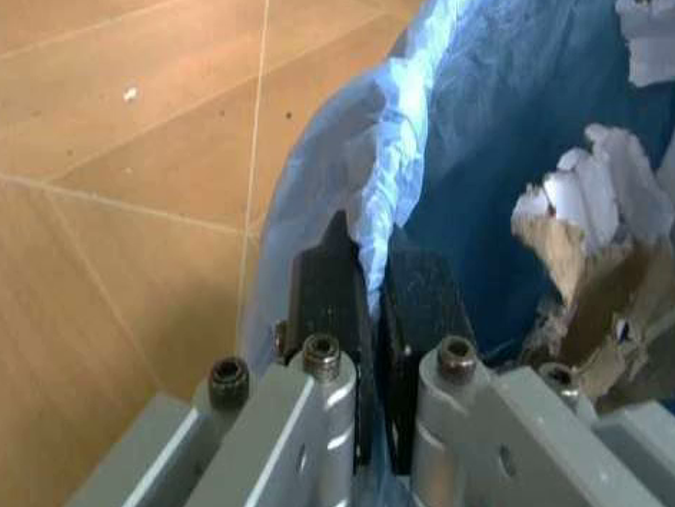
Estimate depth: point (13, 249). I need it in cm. 40.0
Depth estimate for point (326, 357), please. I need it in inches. 3.4
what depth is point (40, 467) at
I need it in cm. 34.3
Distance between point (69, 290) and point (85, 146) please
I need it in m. 0.124
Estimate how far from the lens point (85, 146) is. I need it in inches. 18.3
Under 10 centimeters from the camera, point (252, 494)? yes
